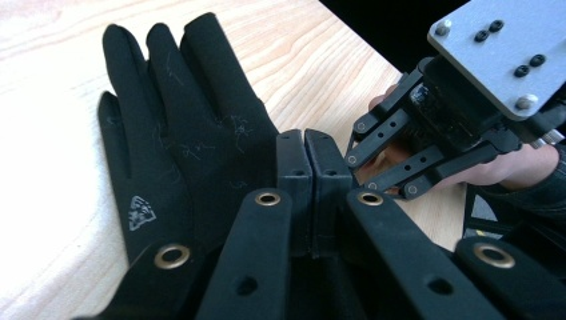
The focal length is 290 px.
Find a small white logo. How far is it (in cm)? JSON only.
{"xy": [142, 215], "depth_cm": 14.2}
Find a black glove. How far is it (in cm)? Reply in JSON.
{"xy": [190, 131], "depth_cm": 18.2}
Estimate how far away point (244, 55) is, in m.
0.261
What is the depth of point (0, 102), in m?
0.150
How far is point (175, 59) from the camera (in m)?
0.192
